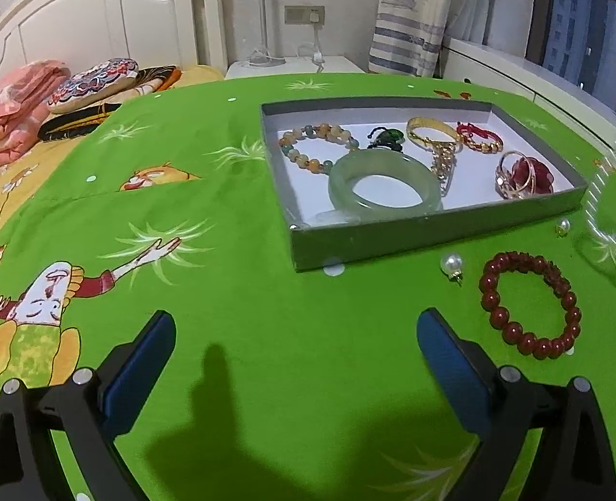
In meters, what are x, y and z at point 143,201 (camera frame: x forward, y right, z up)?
(0.205, -0.128, 0.036)

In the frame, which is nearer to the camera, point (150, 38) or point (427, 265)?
point (427, 265)

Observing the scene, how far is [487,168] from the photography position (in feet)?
0.780

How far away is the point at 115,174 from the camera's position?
0.758 ft

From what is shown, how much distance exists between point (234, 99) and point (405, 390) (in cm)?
37.2

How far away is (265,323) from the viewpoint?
0.476ft

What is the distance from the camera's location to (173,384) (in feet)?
0.396

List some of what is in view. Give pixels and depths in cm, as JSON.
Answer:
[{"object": "tray", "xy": [443, 236], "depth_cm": 17.2}]

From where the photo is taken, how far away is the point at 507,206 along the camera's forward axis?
0.165 metres

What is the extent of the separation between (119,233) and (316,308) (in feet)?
0.483

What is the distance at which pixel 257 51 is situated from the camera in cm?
106.0

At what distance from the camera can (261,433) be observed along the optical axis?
0.358 feet

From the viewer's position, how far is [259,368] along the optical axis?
129 millimetres

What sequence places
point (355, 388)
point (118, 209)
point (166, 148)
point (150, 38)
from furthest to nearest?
point (150, 38) → point (166, 148) → point (118, 209) → point (355, 388)

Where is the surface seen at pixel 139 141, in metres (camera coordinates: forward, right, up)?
(0.275, -0.186, 0.118)

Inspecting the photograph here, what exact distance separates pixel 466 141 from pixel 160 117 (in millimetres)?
361

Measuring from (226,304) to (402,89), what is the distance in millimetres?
402

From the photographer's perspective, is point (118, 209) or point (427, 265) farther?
point (118, 209)
